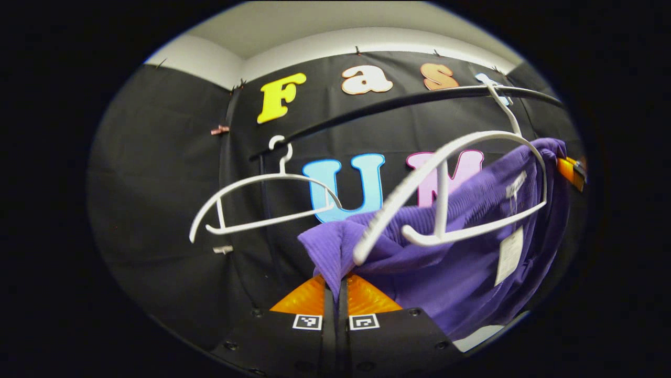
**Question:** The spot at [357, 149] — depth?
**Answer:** 58.8 centimetres.

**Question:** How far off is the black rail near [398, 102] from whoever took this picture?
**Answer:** 16.9 centimetres.

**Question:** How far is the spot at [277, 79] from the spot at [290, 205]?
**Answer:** 82.0 centimetres.

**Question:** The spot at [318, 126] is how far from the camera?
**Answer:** 23.7 centimetres.

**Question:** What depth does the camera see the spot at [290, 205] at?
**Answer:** 68.4 centimetres.

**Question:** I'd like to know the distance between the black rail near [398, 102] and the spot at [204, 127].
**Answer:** 96.3 centimetres.

